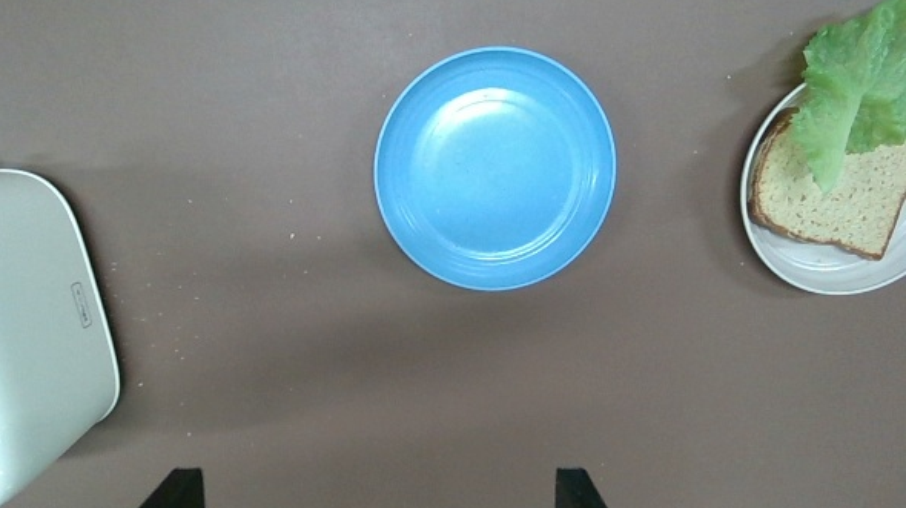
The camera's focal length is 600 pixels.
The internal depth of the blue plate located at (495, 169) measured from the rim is 1.5 cm.
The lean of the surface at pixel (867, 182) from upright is 88 deg.
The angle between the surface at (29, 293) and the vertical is 0 deg.
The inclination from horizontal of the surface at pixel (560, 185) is 5 deg.
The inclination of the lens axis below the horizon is 77 deg.
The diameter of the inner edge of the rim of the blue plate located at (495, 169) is 18.7 cm.
